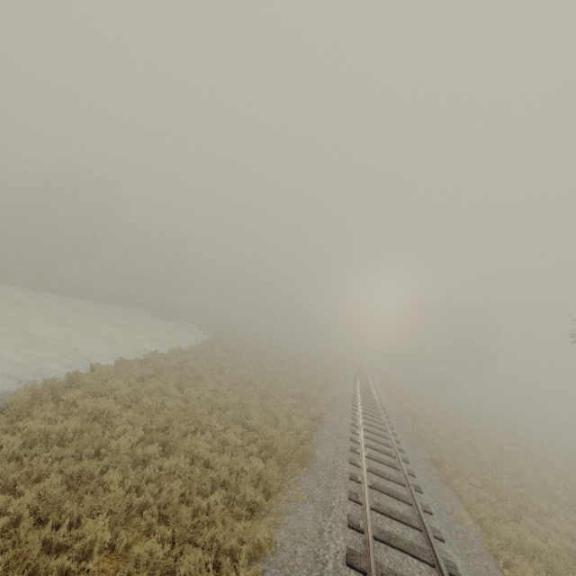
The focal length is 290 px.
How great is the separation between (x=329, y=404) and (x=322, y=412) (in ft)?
13.2

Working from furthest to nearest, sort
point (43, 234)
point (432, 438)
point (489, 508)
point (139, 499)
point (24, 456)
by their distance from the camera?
1. point (43, 234)
2. point (432, 438)
3. point (489, 508)
4. point (24, 456)
5. point (139, 499)

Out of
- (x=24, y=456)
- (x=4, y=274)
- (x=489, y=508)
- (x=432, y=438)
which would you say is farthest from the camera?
(x=4, y=274)

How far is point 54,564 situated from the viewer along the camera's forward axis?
4410mm

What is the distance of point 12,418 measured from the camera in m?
7.98

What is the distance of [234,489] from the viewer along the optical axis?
749 centimetres

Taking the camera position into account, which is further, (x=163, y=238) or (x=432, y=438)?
(x=163, y=238)

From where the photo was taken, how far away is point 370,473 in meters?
10.0

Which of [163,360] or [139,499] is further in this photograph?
[163,360]

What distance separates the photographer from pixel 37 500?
529 centimetres

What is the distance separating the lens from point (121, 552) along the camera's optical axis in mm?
5148

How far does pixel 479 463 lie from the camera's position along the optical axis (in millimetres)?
15719

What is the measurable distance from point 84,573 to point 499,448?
84.0ft

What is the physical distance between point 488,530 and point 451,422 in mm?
20415

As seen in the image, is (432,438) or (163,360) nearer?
(163,360)

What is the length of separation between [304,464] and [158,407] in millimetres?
5866

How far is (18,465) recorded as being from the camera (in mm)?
5965

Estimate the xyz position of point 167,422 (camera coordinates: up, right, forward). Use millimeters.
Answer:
(-4719, -4214, 10102)

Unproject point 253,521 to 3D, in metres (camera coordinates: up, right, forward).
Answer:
(-5.65, -0.84, 6.97)

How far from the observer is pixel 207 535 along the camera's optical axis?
215 inches

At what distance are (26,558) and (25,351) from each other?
13606 mm

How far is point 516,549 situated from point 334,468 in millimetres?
6029
